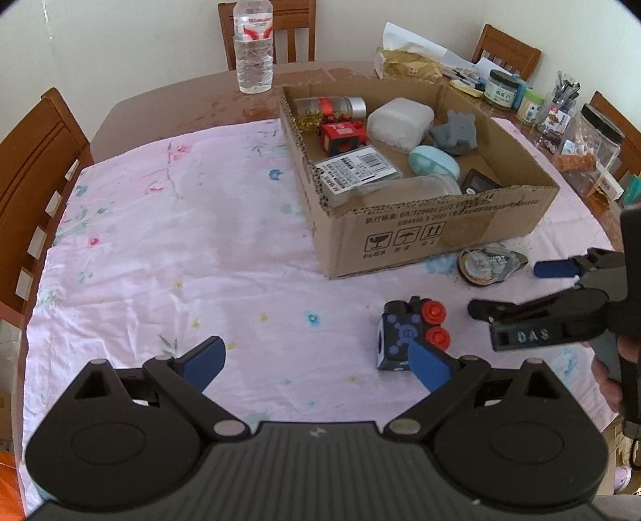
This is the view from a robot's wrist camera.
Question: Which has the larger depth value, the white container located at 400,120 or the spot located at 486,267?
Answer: the white container

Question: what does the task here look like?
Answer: it looks like small items are being moved between the table and a cardboard box using hand-held grippers.

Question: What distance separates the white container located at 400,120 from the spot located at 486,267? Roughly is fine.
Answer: approx. 19 centimeters

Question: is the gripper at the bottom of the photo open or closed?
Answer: it's open, with a wide gap between its two blue-tipped fingers.

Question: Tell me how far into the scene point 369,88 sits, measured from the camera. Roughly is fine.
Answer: approx. 35 centimeters

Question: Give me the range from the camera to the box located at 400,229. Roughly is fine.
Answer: approx. 21 centimeters

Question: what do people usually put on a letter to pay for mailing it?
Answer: a postage stamp

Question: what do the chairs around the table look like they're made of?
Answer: brown wood

